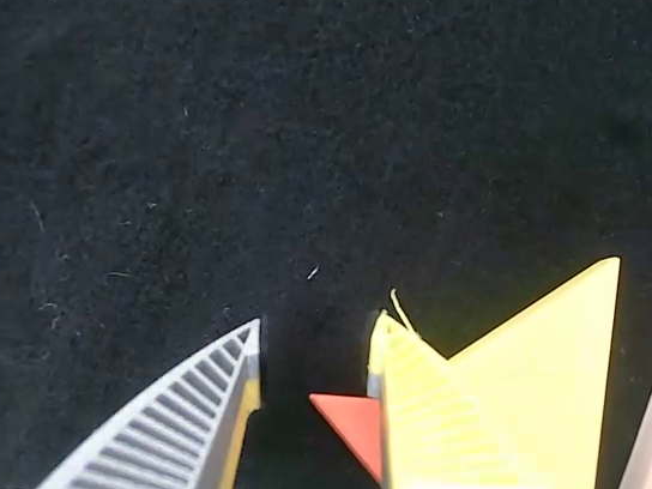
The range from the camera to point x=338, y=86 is 0.156 metres.
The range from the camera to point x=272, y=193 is 0.149 metres.
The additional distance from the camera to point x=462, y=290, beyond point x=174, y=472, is 0.072 metres.
